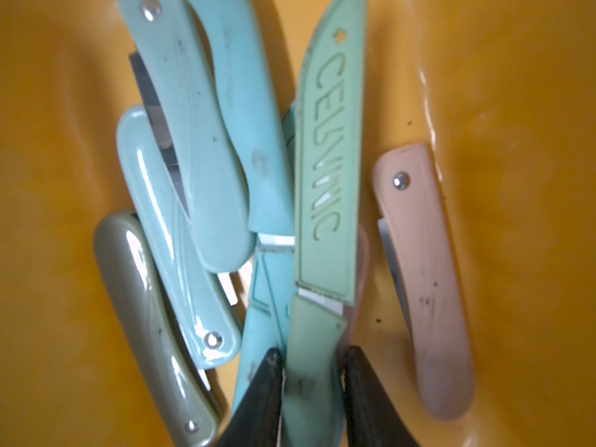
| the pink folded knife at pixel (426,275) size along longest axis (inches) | 4 |
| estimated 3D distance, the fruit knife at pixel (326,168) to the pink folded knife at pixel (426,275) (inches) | 2 |
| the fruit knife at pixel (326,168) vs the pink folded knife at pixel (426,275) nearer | fruit knife |
